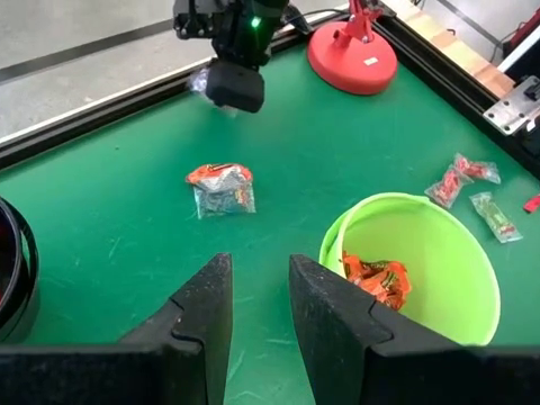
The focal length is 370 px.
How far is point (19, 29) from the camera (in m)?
1.64
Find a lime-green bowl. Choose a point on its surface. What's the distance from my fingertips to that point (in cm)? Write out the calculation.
Where the fingertips would meet: pixel (263, 269), depth ≈ 11.0 cm
Lime-green bowl: pixel (451, 243), depth ≈ 34.3 cm
Forward = object depth - fingertip depth = 34.3 - 11.0 = 23.3 cm
Right of the fingertips ≈ 20.1 cm
Down from the fingertips ≈ 1.7 cm
Total distance = √(forward² + right² + down²) = √(23.3² + 20.1² + 1.7²) = 30.8 cm
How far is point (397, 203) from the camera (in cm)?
34.5
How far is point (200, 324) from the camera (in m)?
0.07
